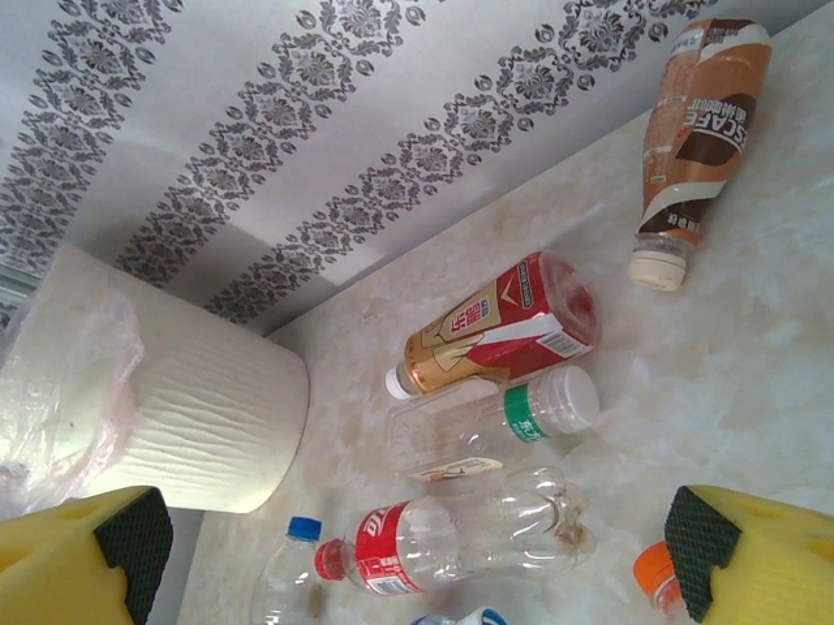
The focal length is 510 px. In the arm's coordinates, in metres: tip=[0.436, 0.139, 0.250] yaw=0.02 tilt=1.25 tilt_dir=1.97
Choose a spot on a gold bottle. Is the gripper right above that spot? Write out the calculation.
Gold bottle: at (502, 327)
Where the gripper would land: (821, 612)
Offset right in the picture ~ -0.099 m
Offset up in the picture ~ 0.171 m
Picture right, in the arm's axes = (cos(yaw), sin(yaw)) = (cos(0.02), sin(0.02)) = (1.000, 0.020)
Picture up, in the arm's axes = (-sin(yaw), cos(yaw)) = (-0.020, 1.000)
Move = offset right * picture right + offset up * picture up = -0.099 * (1.000, 0.020) + 0.171 * (-0.020, 1.000) = (-0.102, 0.169) m
Goal = tip + move = (0.436, 0.139) + (-0.102, 0.169) = (0.334, 0.308) m
Distance to move = sqrt((-0.102)**2 + 0.169**2) = 0.197 m
Lined up (within 0.02 m)? 0.197 >= 0.02, so no
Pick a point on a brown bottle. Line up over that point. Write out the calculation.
Brown bottle: at (697, 124)
Where the gripper would land: (821, 612)
Offset right in the picture ~ 0.053 m (measured in the arm's xy plane; from this camera angle, the point appears left of the landing spot)
Offset up in the picture ~ 0.244 m
Picture right, in the arm's axes = (cos(yaw), sin(yaw)) = (cos(0.02), sin(0.02)) = (1.000, 0.020)
Picture up, in the arm's axes = (-sin(yaw), cos(yaw)) = (-0.020, 1.000)
Move = offset right * picture right + offset up * picture up = 0.053 * (1.000, 0.020) + 0.244 * (-0.020, 1.000) = (0.048, 0.245) m
Goal = tip + move = (0.436, 0.139) + (0.048, 0.245) = (0.484, 0.384) m
Distance to move = sqrt(0.048**2 + 0.245**2) = 0.250 m
Lined up to begin with (within 0.02 m)? 0.250 >= 0.02, so no
